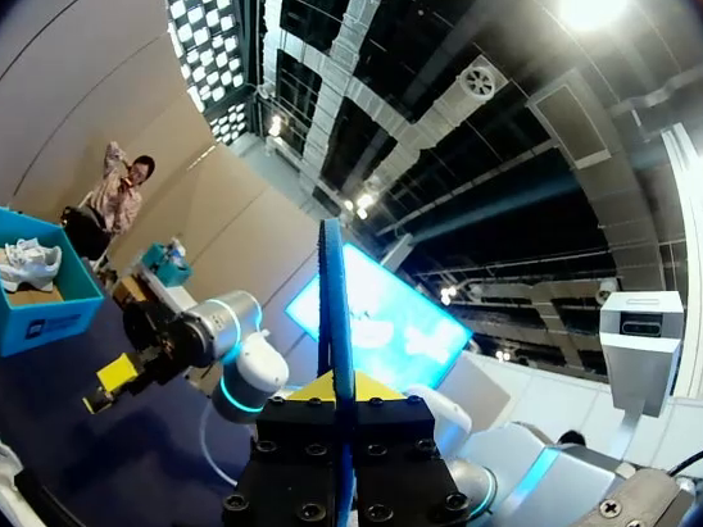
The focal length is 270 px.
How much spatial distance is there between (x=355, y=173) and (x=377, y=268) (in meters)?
5.118

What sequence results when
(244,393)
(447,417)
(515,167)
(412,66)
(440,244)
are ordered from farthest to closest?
(440,244) → (515,167) → (412,66) → (244,393) → (447,417)

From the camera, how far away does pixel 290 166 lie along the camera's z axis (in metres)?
7.304

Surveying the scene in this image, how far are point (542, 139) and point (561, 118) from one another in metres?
0.642

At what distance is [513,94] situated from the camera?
261.5cm

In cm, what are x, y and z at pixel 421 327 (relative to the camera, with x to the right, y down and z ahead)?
(42.1, 38.5, 156.5)

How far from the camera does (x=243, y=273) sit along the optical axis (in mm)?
2113

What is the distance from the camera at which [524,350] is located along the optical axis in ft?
19.913

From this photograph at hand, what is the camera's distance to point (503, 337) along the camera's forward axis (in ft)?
21.405

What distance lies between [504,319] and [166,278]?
716.2 centimetres

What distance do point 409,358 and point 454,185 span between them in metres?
4.132

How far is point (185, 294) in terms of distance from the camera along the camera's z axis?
1.773 m

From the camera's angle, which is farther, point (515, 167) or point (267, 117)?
point (267, 117)

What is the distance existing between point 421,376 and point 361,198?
572.0 centimetres

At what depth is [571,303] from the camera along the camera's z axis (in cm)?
414.5

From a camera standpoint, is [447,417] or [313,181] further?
[313,181]

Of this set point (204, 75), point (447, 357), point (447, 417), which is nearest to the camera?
point (447, 417)

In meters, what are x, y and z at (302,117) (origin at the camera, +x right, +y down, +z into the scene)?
(-1.181, -3.518, 5.783)

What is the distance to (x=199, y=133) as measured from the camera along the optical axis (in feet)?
7.125

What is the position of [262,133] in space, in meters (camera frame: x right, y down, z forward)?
(-2.596, -3.793, 6.996)

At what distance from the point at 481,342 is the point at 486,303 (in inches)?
61.23

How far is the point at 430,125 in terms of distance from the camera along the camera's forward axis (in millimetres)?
3665

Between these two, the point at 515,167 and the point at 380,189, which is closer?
the point at 515,167
